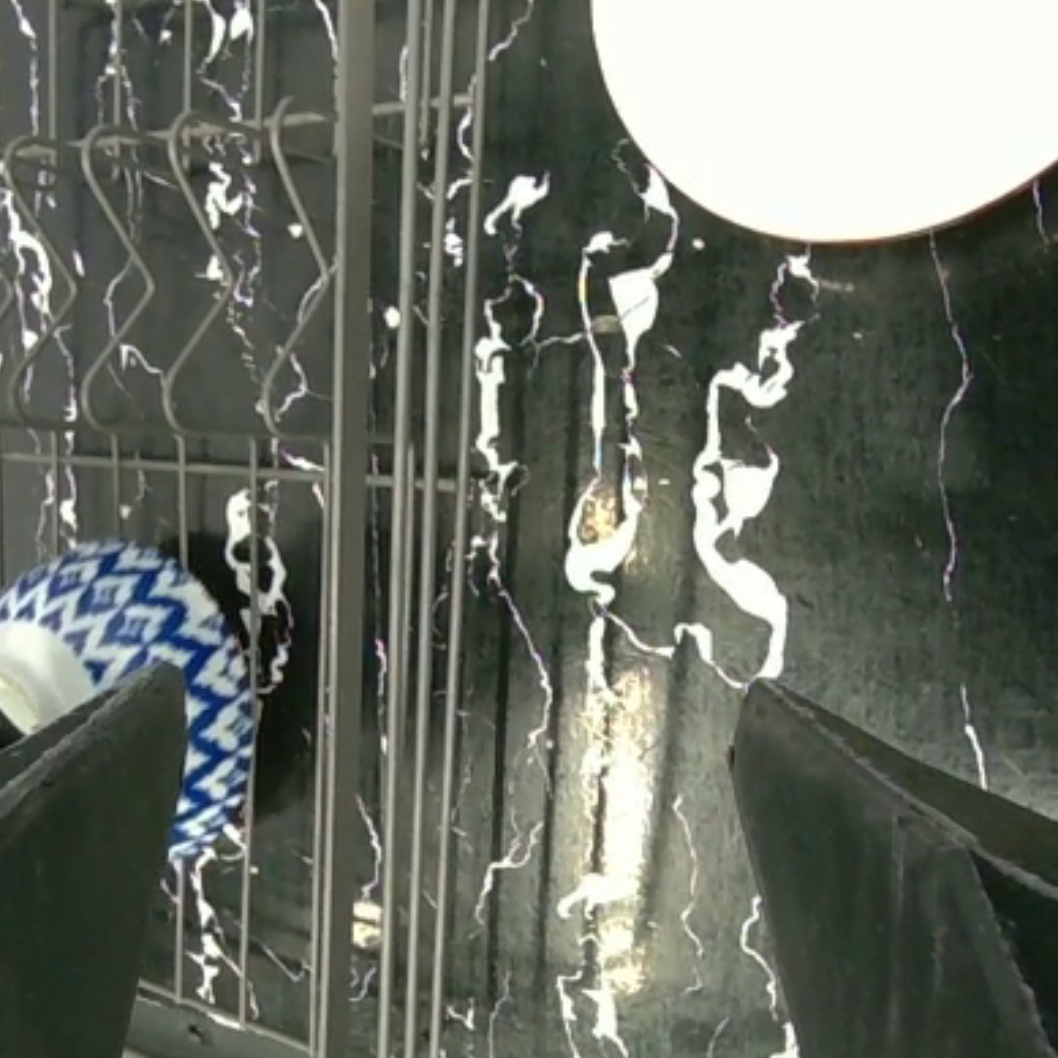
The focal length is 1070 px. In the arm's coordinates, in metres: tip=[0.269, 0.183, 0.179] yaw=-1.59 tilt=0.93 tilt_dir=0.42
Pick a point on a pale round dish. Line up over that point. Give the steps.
Pale round dish: pixel (888, 50)
Going straight down, the gripper lands at: (756, 602)
Error right in the image: about 0.042 m
Error up in the image: about 0.117 m
Image right, in the arm's axes = (cos(yaw), sin(yaw)) = (cos(-1.59), sin(-1.59)) = (-0.019, -1.000)
Image up, in the arm's axes = (-sin(yaw), cos(yaw)) = (1.000, -0.019)
Move = error right * image right + error up * image up = 0.042 * (-0.019, -1.000) + 0.117 * (1.000, -0.019) = (0.116, -0.044) m
New position = tip + move = (0.269, 0.183) + (0.116, -0.044) = (0.385, 0.139) m
Length of the move = sqrt(0.116^2 + (-0.044)^2) = 0.124 m
Lined up to begin with (within 0.02 m)? 0.124 >= 0.02, so no
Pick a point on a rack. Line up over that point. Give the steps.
Rack: pixel (373, 444)
Going straight down, the gripper lands at: (756, 602)
Error right in the image: about -0.124 m
Error up in the image: about 0.047 m
Image right, in the arm's axes = (cos(yaw), sin(yaw)) = (cos(-1.59), sin(-1.59)) = (-0.019, -1.000)
Image up, in the arm's axes = (-sin(yaw), cos(yaw)) = (1.000, -0.019)
Move = error right * image right + error up * image up = -0.124 * (-0.019, -1.000) + 0.047 * (1.000, -0.019) = (0.049, 0.123) m
New position = tip + move = (0.269, 0.183) + (0.049, 0.123) = (0.318, 0.306) m
Length of the move = sqrt(0.049^2 + 0.123^2) = 0.132 m
Lined up to begin with (within 0.02 m)? 0.132 >= 0.02, so no
